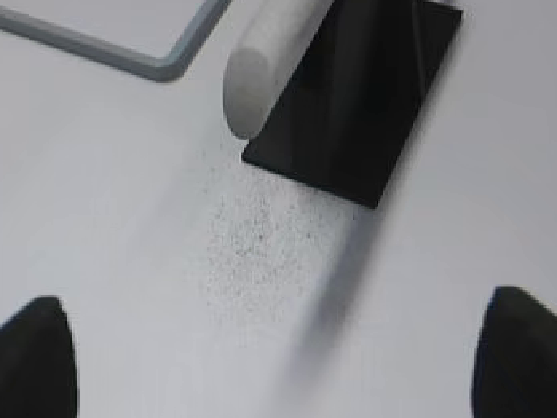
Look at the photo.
[request] how far forward along the tool axis is the black knife stand at 367,43 relative to the finger tips
No need to be exact.
[reply] 0.28m
[request] hmm, the black knife stand at 367,43... left of my hand or right?
[reply] right
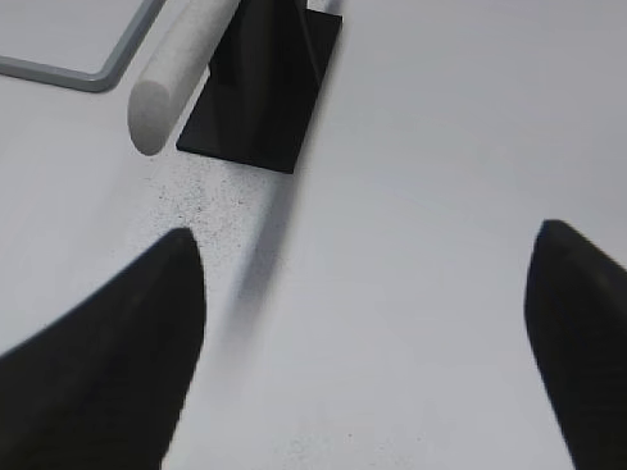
[request] how far forward along the tool axis is the stand at 266,109 relative to the finger tips
No need to be exact.
[reply] 0.30m
[request] hmm, the stand at 266,109... left of my hand or right?
[reply] left
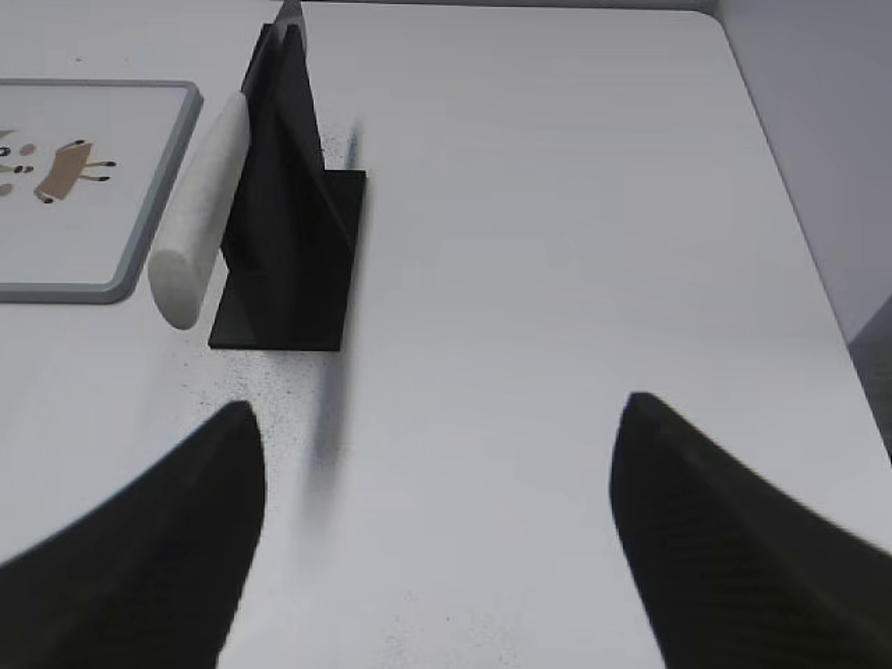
[request] how far forward along the tool axis is the handle relative to the finger tips
No need to be exact.
[reply] 0.16m
[request] hmm, the stand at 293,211... left of my hand or right?
[reply] left
